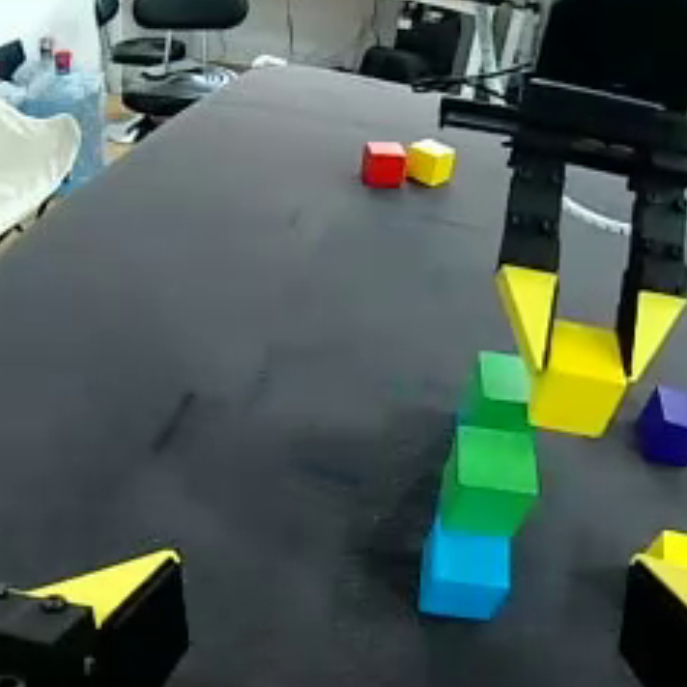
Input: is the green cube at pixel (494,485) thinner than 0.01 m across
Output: Nope.
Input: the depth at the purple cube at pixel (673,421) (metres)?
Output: 0.305 m.
